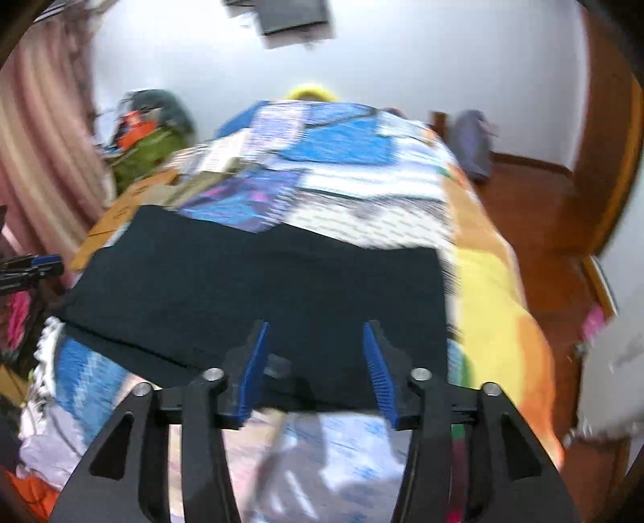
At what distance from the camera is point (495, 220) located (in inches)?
39.87

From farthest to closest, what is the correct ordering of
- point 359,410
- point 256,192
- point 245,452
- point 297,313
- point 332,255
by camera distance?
point 256,192 > point 332,255 > point 297,313 > point 359,410 > point 245,452

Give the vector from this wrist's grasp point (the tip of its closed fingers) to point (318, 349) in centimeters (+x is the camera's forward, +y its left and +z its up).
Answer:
(5.5, -0.1, -2.6)

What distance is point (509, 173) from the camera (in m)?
1.267

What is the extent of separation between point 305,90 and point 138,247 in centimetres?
146.1

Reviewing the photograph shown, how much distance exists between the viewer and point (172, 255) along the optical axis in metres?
0.272

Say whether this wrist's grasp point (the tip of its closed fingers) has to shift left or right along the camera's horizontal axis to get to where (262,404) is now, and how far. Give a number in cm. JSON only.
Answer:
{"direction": "left", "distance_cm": 3.9}

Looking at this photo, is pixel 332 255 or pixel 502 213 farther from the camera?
pixel 502 213

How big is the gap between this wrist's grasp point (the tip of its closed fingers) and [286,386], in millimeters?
62

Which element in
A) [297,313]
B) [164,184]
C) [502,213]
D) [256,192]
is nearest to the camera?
[297,313]

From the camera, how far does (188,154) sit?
1.027 metres

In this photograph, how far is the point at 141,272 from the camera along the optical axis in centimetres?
26.0

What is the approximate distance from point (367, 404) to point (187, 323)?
0.167m

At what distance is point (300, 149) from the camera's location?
0.503m

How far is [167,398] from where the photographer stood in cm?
6.4

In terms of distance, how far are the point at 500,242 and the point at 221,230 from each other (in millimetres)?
398

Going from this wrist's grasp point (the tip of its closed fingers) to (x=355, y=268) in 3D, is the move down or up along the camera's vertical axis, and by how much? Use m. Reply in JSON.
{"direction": "up", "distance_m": 0.036}

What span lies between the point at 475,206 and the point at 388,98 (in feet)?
4.304

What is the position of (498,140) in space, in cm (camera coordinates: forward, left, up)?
(124.3, -131.8, 91.5)

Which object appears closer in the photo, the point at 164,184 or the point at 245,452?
the point at 245,452

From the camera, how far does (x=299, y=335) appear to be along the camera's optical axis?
192 millimetres

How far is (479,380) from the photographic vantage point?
0.170 m

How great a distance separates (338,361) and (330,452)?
0.071 m

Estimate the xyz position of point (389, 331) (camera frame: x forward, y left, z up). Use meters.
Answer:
(0.206, -0.064, -0.055)

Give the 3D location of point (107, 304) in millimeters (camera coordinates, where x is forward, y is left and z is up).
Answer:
(228, 259, -46)
